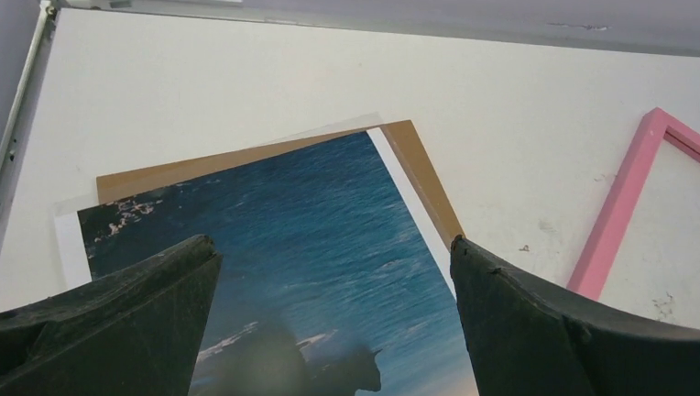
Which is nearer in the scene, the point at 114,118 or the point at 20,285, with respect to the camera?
the point at 20,285

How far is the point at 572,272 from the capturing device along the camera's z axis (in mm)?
391

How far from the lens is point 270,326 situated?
30.9 centimetres

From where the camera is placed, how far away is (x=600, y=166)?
0.46 m

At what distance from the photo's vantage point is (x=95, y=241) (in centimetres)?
30.9

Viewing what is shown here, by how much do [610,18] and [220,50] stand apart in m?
0.52

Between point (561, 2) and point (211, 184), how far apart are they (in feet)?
1.61

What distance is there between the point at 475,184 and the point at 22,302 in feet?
1.32

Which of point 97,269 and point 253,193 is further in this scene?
point 253,193

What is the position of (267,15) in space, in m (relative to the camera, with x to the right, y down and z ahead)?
(-0.097, -0.213, 0.461)

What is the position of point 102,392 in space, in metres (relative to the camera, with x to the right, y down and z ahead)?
(-0.051, 0.040, 0.079)

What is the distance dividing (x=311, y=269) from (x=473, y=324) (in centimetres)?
22.6

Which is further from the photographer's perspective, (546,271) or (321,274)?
(546,271)

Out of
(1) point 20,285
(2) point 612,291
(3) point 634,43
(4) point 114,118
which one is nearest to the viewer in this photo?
(1) point 20,285

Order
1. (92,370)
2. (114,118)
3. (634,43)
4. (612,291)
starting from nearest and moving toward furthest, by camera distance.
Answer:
(92,370), (114,118), (612,291), (634,43)

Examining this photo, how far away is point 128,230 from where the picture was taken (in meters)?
0.32

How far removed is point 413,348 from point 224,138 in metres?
0.25

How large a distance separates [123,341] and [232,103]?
339 millimetres

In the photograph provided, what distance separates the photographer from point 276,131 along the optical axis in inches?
15.33

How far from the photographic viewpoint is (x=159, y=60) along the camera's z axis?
39.9cm

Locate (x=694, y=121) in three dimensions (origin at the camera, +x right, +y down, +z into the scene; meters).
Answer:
(0.460, -0.102, 0.528)

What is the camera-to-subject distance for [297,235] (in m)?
0.34

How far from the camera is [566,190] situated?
0.43 meters
